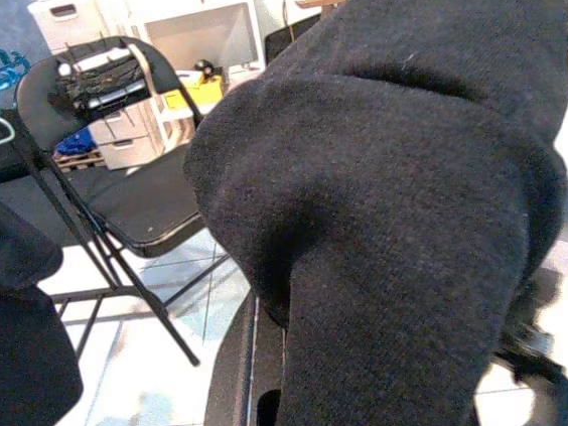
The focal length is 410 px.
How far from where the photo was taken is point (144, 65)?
3.222 feet

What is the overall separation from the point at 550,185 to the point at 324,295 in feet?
0.136

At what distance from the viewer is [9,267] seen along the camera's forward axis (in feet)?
1.861

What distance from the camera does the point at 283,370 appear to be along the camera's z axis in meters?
0.066

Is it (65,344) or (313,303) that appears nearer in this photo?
(313,303)

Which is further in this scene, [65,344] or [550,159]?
[65,344]

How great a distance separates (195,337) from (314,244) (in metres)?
1.101

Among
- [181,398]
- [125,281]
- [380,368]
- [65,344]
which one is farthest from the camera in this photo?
[125,281]

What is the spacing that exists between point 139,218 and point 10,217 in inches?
13.11

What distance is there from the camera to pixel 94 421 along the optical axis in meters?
0.944

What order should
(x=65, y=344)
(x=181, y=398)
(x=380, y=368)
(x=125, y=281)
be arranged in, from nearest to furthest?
1. (x=380, y=368)
2. (x=65, y=344)
3. (x=181, y=398)
4. (x=125, y=281)

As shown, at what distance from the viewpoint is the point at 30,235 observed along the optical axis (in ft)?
1.967

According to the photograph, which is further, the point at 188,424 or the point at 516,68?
the point at 188,424

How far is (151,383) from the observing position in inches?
39.36

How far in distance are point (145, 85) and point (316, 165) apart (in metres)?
1.045

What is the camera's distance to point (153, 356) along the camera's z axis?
1.062 m

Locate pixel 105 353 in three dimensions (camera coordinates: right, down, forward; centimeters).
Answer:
(-49.0, 38.6, 109.4)

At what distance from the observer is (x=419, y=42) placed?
2.85 inches

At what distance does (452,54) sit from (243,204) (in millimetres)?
44

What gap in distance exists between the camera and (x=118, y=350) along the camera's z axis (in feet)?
3.593

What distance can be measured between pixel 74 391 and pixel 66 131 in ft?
1.821

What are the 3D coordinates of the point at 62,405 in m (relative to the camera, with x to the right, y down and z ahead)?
(-0.389, 0.339, 0.699)

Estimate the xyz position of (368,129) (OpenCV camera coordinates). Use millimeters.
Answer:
(13, -13, 64)
